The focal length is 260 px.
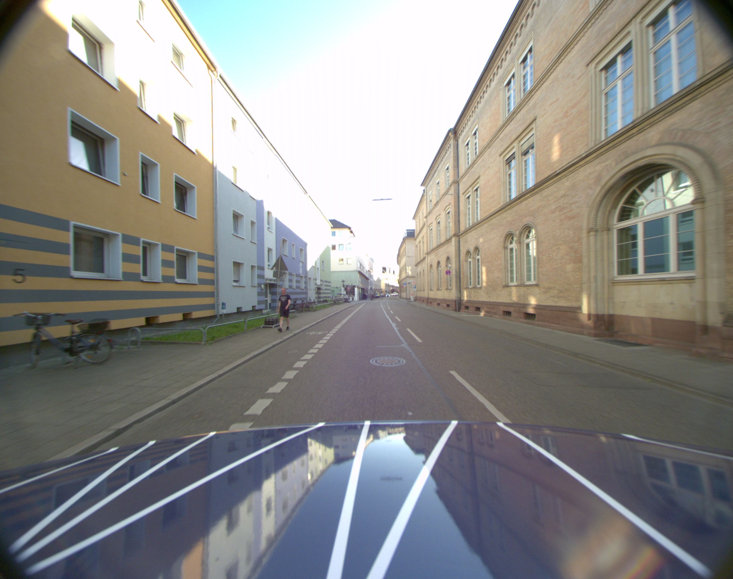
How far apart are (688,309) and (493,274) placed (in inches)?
346

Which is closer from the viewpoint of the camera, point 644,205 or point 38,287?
point 38,287

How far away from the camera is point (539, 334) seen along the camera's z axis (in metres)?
9.20

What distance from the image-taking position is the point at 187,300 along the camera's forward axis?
10.3 meters

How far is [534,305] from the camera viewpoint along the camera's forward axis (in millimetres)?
11087

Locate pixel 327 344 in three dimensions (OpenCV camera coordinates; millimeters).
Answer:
(-1340, 1728, 8560)

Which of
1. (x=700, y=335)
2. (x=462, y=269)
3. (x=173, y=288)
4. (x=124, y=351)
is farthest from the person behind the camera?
(x=462, y=269)

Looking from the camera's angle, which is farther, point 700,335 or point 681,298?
point 681,298

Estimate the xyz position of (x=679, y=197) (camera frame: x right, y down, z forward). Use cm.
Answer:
(767, -234, 634)

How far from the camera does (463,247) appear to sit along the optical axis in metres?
19.1

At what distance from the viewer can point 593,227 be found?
8.03 metres

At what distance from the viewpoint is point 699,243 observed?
548cm

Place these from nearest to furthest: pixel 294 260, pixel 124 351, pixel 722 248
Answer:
pixel 722 248 < pixel 124 351 < pixel 294 260

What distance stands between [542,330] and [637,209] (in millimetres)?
4679

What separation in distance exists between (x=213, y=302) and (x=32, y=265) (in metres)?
6.56

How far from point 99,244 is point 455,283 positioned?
19.2 m

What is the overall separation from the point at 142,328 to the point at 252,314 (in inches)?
309

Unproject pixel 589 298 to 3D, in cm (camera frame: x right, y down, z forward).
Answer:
(709, 18, 823)

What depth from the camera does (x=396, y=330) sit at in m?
10.8

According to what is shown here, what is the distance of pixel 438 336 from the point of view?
30.4 feet

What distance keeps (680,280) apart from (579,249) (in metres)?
2.75

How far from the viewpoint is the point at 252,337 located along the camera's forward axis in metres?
9.49

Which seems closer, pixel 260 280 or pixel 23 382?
pixel 23 382
